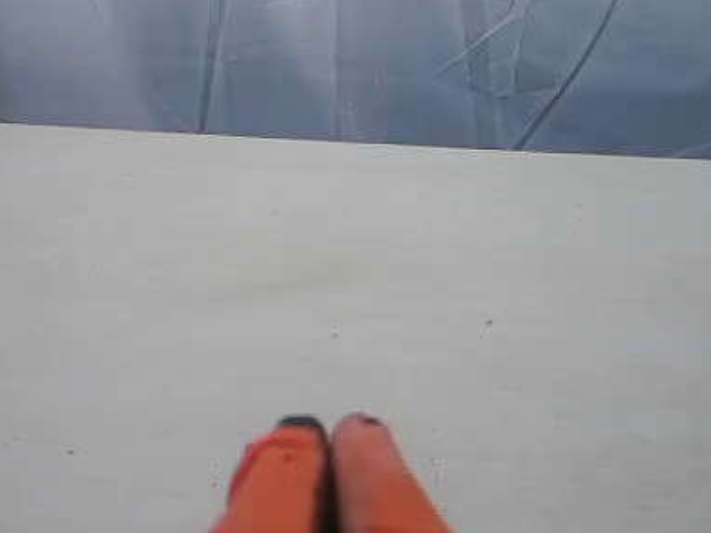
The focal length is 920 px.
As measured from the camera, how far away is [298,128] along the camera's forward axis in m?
0.820

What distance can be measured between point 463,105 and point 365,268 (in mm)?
330

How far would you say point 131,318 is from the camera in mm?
473

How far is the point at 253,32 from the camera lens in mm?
777

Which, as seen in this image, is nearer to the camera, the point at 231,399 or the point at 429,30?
the point at 231,399

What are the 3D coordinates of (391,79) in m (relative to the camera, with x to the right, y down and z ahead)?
(0.032, -0.164, 0.802)

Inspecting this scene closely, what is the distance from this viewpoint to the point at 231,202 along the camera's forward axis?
59.2 centimetres

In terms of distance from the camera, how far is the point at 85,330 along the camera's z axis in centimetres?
46.3

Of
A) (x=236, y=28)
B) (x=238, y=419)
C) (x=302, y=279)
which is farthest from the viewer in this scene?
(x=236, y=28)

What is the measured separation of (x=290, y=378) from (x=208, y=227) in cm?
15.9

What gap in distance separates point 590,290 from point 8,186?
14.65 inches

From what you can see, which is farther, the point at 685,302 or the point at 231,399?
the point at 685,302

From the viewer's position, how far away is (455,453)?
40.1 centimetres

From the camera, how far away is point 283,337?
0.466m

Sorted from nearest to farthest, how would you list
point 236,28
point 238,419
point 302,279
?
1. point 238,419
2. point 302,279
3. point 236,28

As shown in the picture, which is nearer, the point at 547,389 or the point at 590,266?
the point at 547,389

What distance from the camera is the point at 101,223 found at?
0.559 metres

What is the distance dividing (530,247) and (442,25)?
29.3 cm

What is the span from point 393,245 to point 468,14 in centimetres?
30.6

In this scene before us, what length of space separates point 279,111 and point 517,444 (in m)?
0.477

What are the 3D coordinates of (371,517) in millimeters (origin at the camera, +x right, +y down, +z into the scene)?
(2, 24, 91)

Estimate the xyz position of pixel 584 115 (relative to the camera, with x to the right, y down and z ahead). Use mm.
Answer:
(202, -134, 817)

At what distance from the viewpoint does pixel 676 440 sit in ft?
1.370
